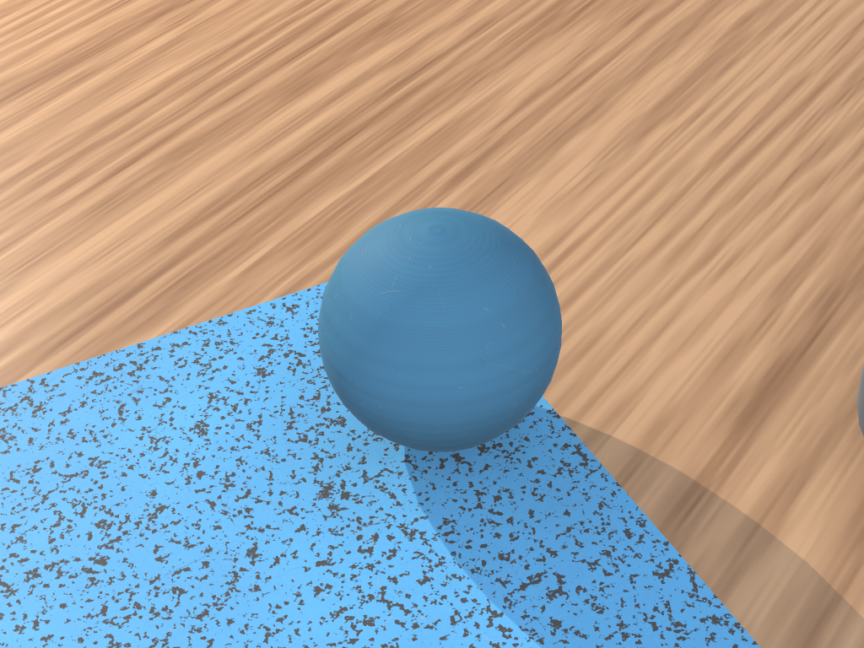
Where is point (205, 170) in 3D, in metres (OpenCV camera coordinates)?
(-0.072, -0.048, 0.435)

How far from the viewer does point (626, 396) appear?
1.127 feet

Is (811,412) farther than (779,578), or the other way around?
(811,412)

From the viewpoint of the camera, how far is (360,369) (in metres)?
0.301

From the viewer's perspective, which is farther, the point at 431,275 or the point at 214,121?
the point at 214,121

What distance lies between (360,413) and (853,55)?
0.259m

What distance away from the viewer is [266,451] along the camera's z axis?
332mm

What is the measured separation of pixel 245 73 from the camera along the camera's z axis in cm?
48.5

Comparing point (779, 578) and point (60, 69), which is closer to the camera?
point (779, 578)

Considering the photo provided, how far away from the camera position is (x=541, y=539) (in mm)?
307

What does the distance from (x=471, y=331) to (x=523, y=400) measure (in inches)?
0.93

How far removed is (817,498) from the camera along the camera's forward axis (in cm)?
31.4

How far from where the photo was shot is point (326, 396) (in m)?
0.347

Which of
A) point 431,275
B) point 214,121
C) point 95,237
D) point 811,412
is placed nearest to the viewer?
point 431,275

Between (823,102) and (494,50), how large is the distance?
0.116 meters

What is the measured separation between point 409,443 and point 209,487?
1.97 inches

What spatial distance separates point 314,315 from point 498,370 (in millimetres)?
90

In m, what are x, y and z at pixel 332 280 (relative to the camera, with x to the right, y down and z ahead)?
(-0.022, -0.010, 0.312)

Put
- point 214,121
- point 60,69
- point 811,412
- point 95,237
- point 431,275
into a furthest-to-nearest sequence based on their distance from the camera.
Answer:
1. point 60,69
2. point 214,121
3. point 95,237
4. point 811,412
5. point 431,275

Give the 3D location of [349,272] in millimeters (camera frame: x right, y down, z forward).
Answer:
(-18, -12, 306)

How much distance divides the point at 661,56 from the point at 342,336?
0.227 meters

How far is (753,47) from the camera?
1.588 feet

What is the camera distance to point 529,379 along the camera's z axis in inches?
11.96
